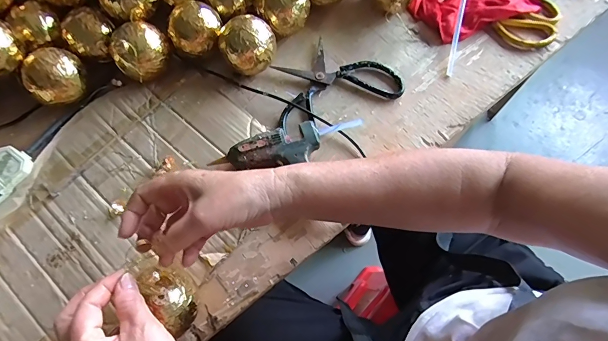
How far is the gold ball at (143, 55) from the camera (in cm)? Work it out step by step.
Opposite edges: (141, 20), (141, 82)
True size parallel to the image plane: about 8.4 cm
Size in the image = 82 - 20 = 62 px
Focal length: about 370 px
Distance from the camera = focal length * true size / size in the image = 370 * 8.4 / 62 = 50.1 cm
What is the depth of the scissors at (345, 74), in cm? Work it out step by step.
Opposite edges: (278, 123), (404, 90)
True size parallel to the image plane: about 18.0 cm
Size in the image = sqrt((404 - 278)^2 + (123 - 90)^2) = 130 px
Distance from the camera = focal length * true size / size in the image = 370 * 18.0 / 130 = 51.2 cm
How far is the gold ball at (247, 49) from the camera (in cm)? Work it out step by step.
Opposite edges: (247, 14), (247, 76)
True size parallel to the image plane: about 8.4 cm
Size in the image = 76 - 14 = 62 px
Distance from the camera = focal length * true size / size in the image = 370 * 8.4 / 62 = 50.1 cm
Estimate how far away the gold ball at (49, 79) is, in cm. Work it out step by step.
Opposite edges: (20, 74), (86, 74)
True size parallel to the image plane: about 8.6 cm
Size in the image = 86 - 20 = 66 px
Distance from the camera = focal length * true size / size in the image = 370 * 8.6 / 66 = 48.2 cm
